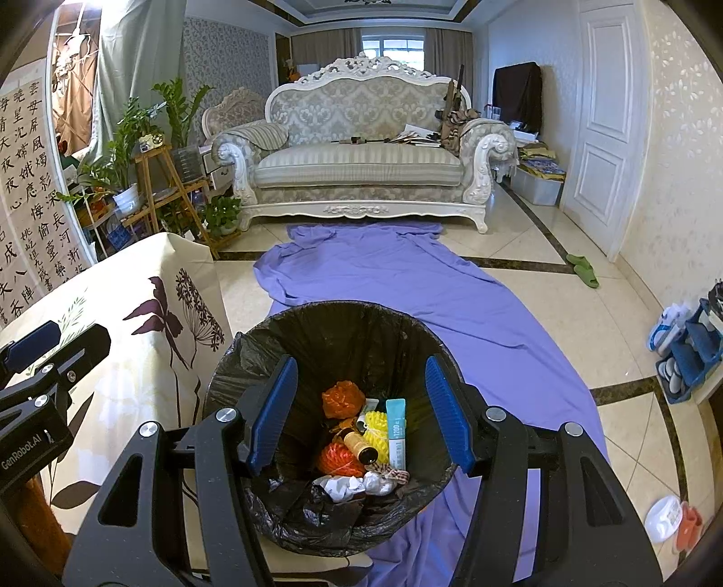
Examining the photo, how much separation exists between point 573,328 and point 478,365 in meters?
0.55

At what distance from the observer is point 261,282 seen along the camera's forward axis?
130.8 cm

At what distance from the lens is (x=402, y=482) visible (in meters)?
0.26

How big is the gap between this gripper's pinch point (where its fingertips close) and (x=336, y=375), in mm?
280

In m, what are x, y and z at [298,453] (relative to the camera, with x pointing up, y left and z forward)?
(-0.189, 0.075, 0.282)

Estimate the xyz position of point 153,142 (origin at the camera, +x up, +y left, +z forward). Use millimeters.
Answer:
(765, 1071, 972)

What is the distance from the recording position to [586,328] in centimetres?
96.8

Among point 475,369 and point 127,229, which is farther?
point 127,229

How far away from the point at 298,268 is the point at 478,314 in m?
0.89

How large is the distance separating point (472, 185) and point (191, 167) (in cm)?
160.8

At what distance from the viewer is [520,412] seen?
72.7 cm

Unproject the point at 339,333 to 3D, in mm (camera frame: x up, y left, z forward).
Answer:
(-56, 31, 367)

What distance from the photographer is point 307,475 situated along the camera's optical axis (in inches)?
10.49

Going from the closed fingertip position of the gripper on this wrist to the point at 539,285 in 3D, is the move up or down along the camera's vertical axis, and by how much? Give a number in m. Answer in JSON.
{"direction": "up", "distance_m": 0.068}

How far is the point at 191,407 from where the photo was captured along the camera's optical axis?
0.23m

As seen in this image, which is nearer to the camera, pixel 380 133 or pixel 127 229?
pixel 127 229

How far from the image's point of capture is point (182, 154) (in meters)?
1.14

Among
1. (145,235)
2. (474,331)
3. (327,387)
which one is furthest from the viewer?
(145,235)

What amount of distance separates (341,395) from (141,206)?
4.732ft

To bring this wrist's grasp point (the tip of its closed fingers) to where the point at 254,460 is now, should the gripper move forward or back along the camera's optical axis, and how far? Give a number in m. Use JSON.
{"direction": "back", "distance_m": 0.071}

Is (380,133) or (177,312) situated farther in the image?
(380,133)

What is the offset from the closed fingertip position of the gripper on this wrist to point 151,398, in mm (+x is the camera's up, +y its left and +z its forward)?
(-51, 174, 39)

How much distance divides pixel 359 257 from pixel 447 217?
0.70 meters

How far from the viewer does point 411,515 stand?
16.3 centimetres

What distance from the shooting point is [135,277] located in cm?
30.6

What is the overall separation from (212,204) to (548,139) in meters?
3.03

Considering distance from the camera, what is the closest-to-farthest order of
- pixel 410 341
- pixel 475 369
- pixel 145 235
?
1. pixel 410 341
2. pixel 475 369
3. pixel 145 235
